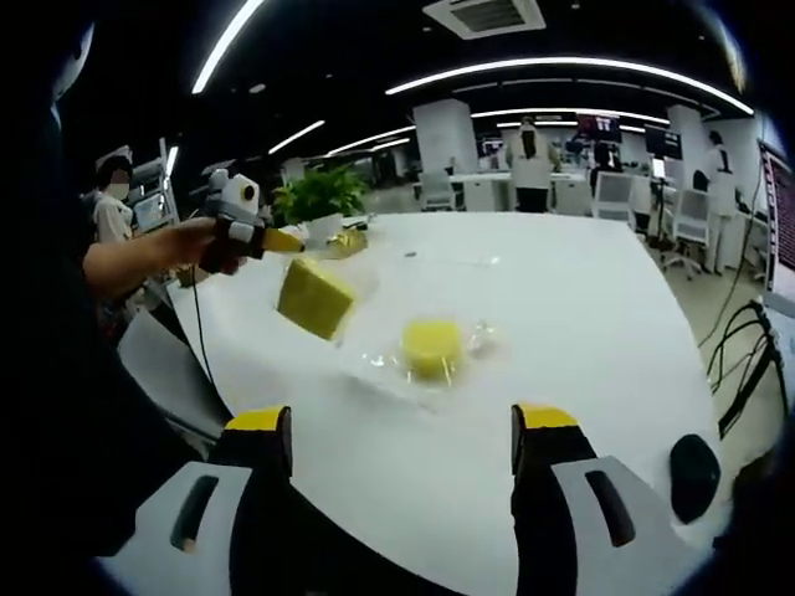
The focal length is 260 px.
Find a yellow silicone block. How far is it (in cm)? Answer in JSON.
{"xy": [316, 298], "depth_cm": 28.2}
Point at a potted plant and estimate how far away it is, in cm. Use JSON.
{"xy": [316, 201], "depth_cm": 92.0}
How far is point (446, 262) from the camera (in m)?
0.68
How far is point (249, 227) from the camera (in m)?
0.28
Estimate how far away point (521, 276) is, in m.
0.53
